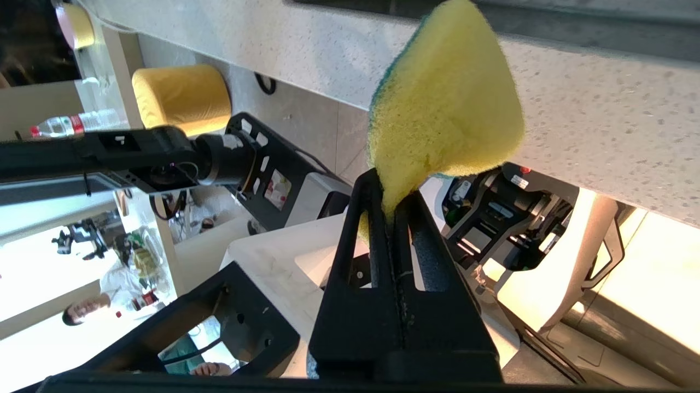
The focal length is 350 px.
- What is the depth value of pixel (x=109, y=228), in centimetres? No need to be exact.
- Approximately 379 centimetres.
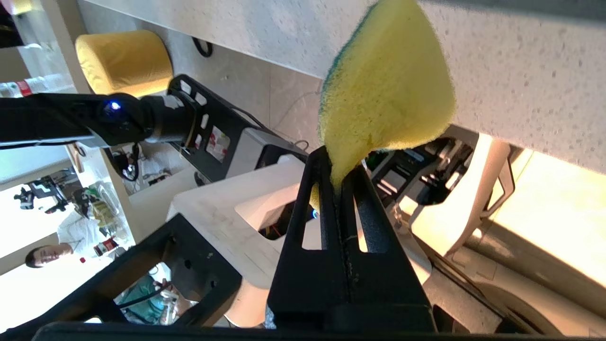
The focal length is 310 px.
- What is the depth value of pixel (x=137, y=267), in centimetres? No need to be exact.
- Approximately 27 centimetres.
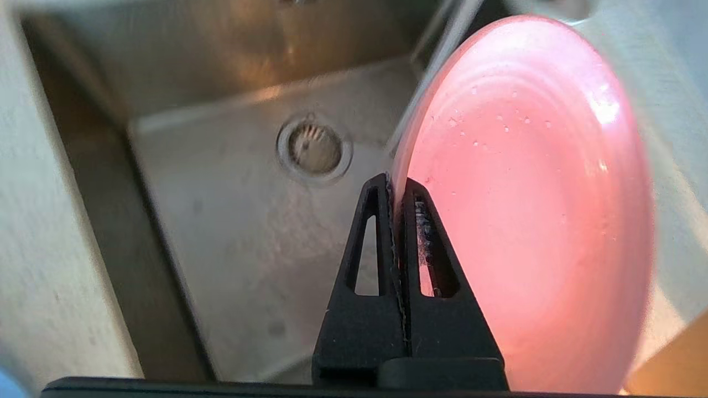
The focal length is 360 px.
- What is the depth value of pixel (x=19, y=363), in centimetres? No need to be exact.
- Approximately 21 centimetres.
